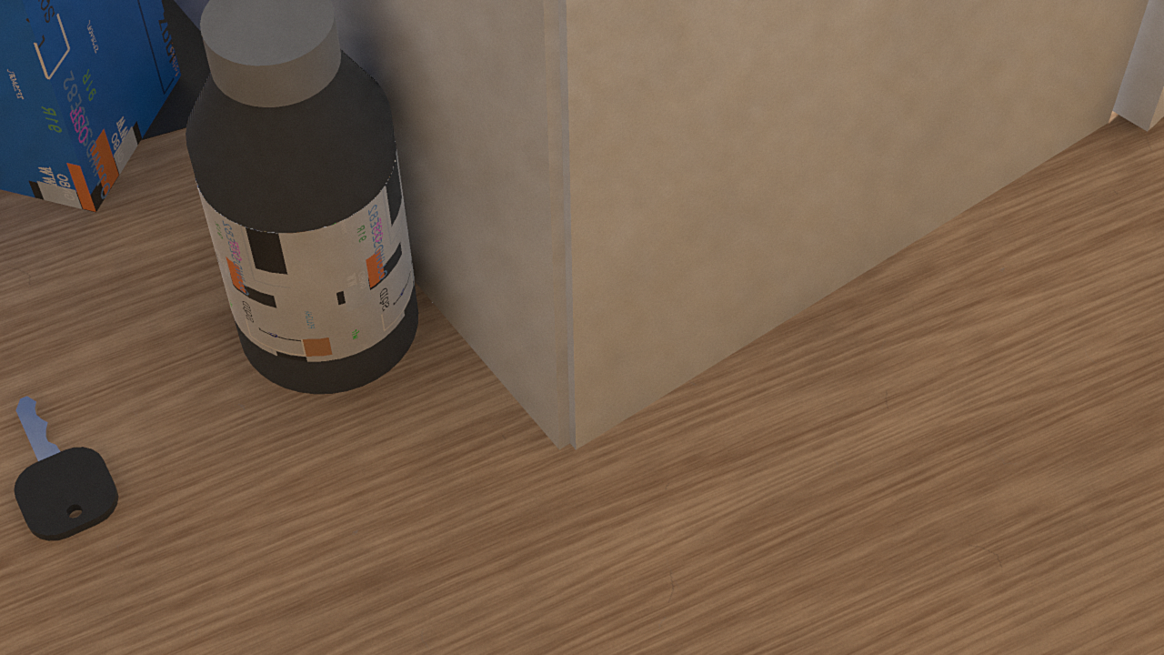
(1) Would you say the key @ column 61, row 483 lies more than 20 centimeters from where the camera is?
Solution: yes
(2) For this image, determine the depth of the spot at pixel column 552, row 187.
Solution: Looks like 38.0 centimeters.
(3) Along the viewing direction, how far away is the bottle @ column 302, row 196?
Solution: Roughly 41.0 centimeters from the viewpoint.
(4) what depth is the spot at pixel column 1148, row 95 at
Solution: That's 51.4 centimeters.
